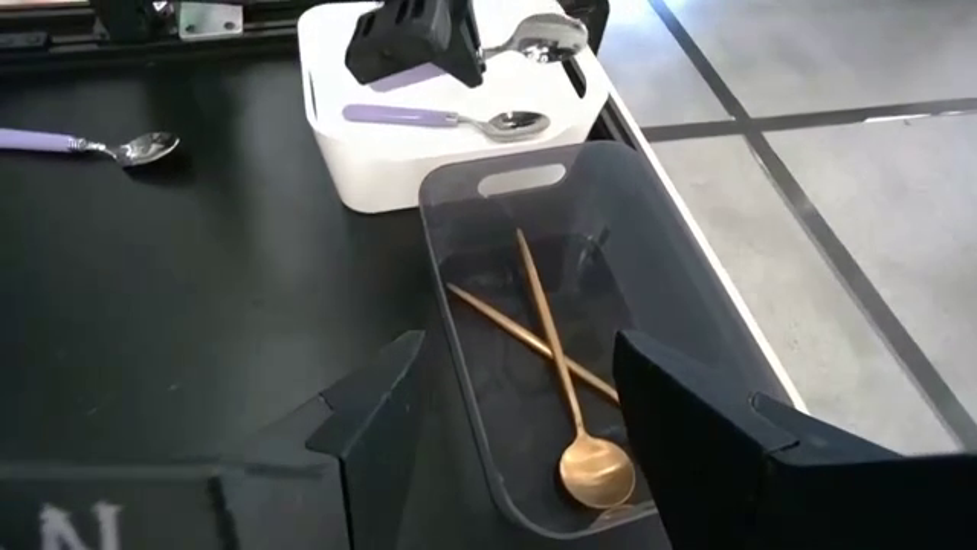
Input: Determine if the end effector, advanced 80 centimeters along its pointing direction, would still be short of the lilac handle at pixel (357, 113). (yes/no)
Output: No.
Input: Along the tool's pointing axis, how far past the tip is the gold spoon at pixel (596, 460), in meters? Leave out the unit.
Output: 0.119
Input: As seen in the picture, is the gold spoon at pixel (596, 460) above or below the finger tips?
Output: Below.
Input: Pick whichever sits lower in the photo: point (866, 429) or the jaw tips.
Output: Point (866, 429).
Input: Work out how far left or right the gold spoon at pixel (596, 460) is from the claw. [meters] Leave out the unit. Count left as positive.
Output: -0.049
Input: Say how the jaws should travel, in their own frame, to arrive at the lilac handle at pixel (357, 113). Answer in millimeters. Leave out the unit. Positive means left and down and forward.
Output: (115, -34, 329)
